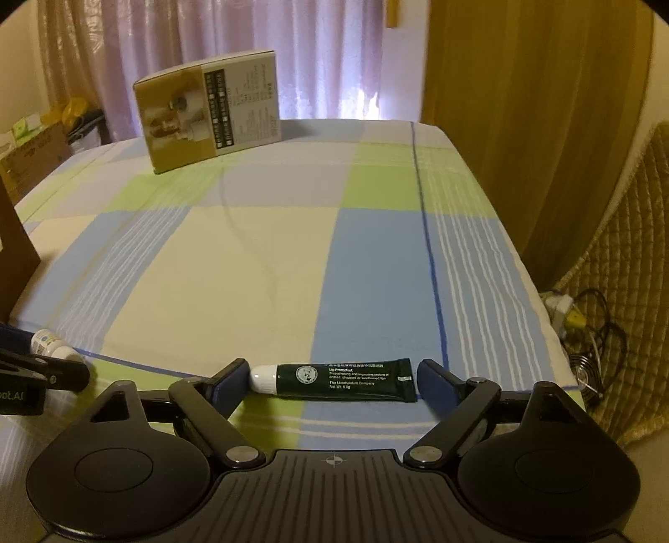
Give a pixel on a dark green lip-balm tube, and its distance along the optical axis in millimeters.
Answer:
(338, 379), 149 millimeters

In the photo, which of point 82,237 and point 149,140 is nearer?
point 82,237

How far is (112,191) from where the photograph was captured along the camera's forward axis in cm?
33.5

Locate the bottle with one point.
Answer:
[48,344]

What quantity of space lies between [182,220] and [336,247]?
0.154m

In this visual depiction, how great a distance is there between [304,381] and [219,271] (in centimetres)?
11.7

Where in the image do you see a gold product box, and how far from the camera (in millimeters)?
[208,121], 337 millimeters

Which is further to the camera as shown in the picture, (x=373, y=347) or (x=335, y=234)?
(x=335, y=234)

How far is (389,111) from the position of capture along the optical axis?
109.8cm

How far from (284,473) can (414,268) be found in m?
0.188

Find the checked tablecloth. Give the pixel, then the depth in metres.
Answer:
[272, 259], 0.230 metres

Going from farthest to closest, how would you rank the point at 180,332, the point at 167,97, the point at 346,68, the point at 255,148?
the point at 346,68, the point at 255,148, the point at 167,97, the point at 180,332

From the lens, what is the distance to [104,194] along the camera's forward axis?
33.1 cm

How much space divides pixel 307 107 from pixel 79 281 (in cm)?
127.3

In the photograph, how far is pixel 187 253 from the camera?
0.237m

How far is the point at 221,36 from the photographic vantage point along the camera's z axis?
3.072 ft

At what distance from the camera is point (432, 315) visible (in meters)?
0.191

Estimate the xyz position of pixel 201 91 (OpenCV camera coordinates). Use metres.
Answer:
(-0.160, -0.243, 0.303)

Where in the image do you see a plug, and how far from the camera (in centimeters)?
[581,326], 47.4 centimeters

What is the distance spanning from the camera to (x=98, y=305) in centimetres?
19.9

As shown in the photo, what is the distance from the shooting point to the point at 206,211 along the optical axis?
27.9 centimetres

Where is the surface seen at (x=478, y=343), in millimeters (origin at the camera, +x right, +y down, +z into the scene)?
(90, 33, 175)
